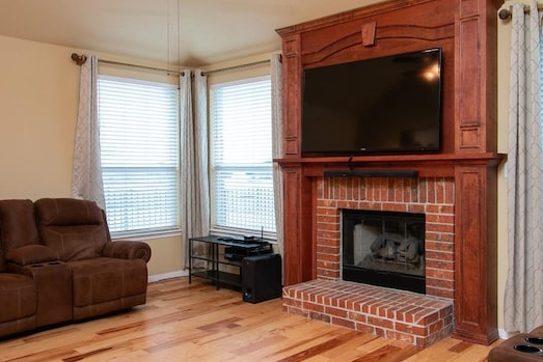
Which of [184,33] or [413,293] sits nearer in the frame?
[413,293]

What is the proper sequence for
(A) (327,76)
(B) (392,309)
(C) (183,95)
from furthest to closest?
(C) (183,95) → (A) (327,76) → (B) (392,309)

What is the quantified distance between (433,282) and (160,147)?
3573mm

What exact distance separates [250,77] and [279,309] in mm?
2664

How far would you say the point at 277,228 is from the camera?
206 inches

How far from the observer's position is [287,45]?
4.94 meters

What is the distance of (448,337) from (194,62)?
4210 millimetres

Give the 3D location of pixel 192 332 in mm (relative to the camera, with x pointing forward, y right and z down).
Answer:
(4019, -635, 1221)

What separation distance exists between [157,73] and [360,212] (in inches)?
121

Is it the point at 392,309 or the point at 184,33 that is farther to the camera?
the point at 184,33

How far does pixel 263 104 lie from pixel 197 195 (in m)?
1.43

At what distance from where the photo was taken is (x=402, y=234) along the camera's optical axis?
443cm

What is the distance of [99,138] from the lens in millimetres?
5363

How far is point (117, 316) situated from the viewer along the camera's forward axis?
176 inches

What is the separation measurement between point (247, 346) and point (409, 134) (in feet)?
6.85

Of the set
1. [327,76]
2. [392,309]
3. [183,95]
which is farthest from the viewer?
[183,95]

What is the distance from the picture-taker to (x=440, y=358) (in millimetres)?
3421

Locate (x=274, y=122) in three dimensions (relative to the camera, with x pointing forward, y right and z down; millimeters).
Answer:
(5255, 33, -614)

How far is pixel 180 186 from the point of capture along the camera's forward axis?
6152 millimetres

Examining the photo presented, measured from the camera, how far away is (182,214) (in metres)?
6.13

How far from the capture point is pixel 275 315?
445 cm

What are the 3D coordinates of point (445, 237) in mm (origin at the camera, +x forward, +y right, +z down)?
(3947, 1384, 445)

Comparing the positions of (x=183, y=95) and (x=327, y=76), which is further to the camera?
(x=183, y=95)
